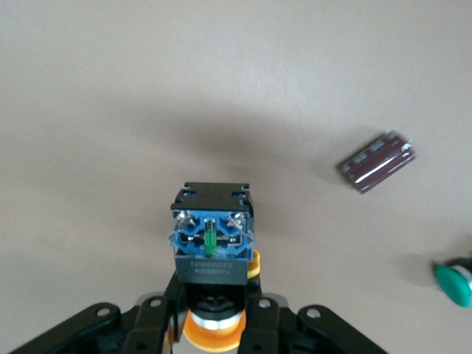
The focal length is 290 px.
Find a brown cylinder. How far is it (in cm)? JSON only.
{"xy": [377, 160], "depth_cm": 23.3}
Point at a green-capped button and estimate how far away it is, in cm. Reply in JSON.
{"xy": [454, 284], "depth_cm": 25.6}
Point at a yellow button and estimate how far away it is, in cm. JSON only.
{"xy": [212, 250], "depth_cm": 12.7}
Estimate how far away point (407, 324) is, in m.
0.297
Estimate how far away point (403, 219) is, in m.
0.268
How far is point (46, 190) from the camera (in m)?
0.277
